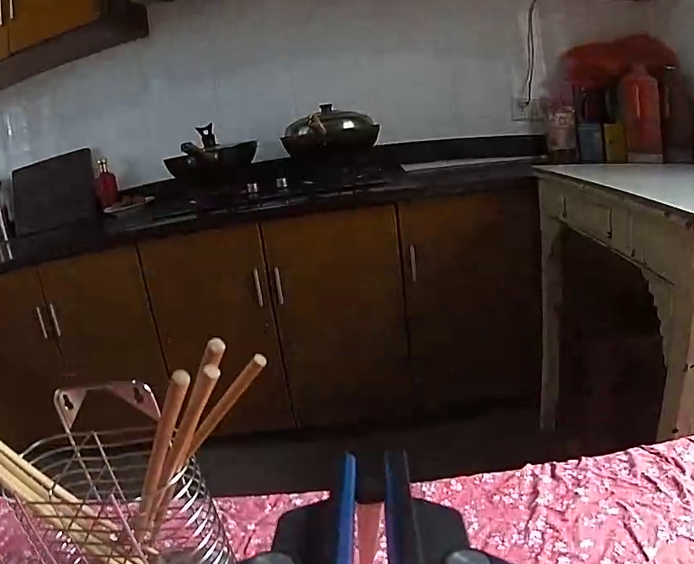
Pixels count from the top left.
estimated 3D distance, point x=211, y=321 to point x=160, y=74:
105.1 cm
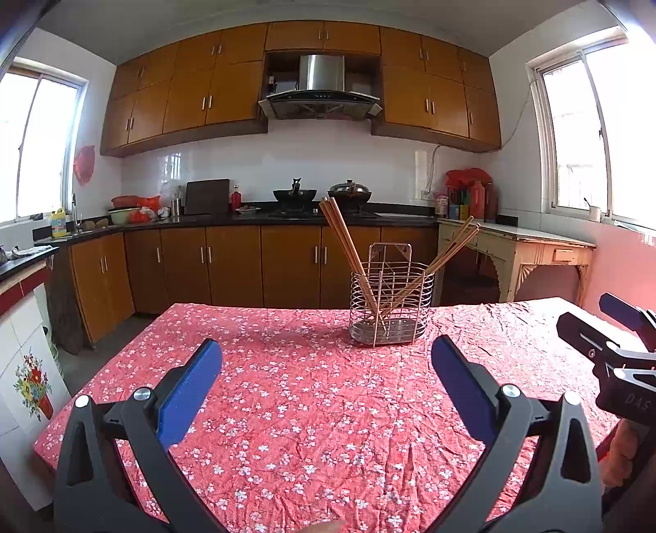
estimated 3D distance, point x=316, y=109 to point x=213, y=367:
199.5 cm
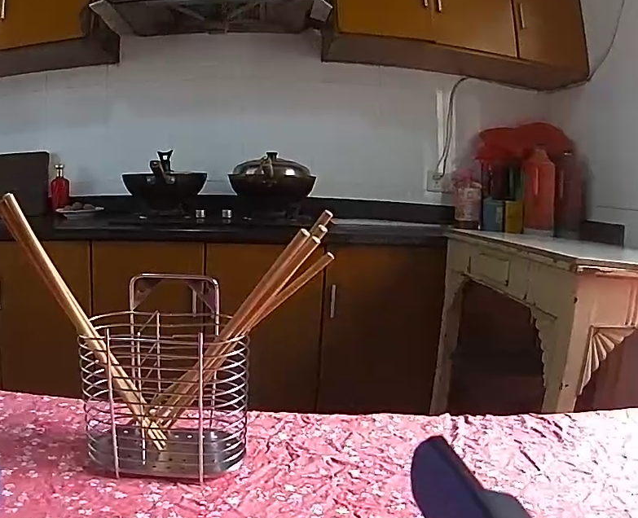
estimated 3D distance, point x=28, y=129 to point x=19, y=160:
15.7 cm
